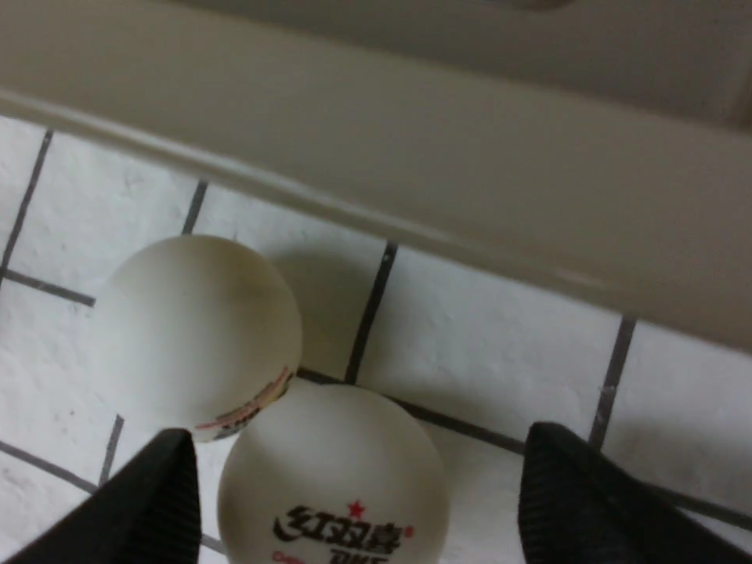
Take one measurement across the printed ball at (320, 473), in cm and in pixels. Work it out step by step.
Actual span ≈ 3.7 cm
Edge pixels: (222, 473), (444, 473)
Apparent span = 444 − 222 = 222 px
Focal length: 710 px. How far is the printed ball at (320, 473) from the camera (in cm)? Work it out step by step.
Depth = focal length × actual span ÷ apparent span = 710 × 3.7 ÷ 222 = 11.8 cm
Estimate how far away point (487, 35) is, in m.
0.151
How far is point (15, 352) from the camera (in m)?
0.174
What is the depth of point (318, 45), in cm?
6.3
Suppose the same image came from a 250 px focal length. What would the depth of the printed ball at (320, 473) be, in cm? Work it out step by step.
Depth = focal length × actual span ÷ apparent span = 250 × 3.7 ÷ 222 = 4.2 cm
